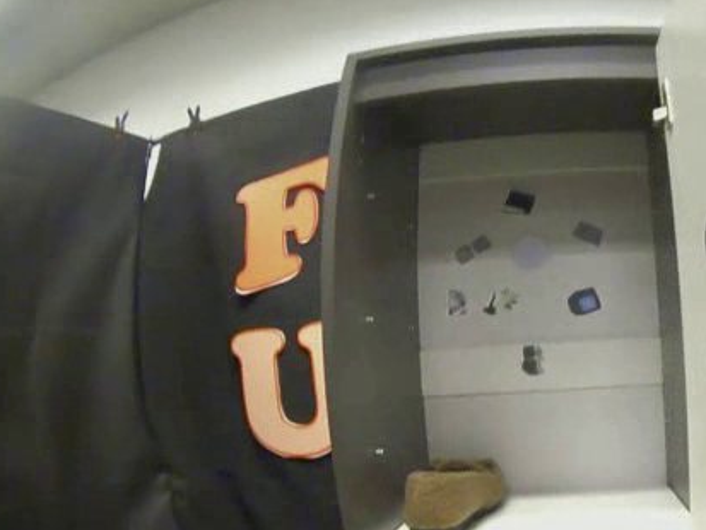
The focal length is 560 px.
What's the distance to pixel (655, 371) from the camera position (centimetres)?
About 67.4 cm from the camera.
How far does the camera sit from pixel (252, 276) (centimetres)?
Estimated at 115.4 cm.
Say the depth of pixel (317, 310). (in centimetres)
I'd estimate 104.2 cm.
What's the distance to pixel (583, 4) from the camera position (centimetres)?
Looks like 116.3 cm.
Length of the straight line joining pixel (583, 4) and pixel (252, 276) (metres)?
The distance is about 1.018 m.
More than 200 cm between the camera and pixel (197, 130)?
No
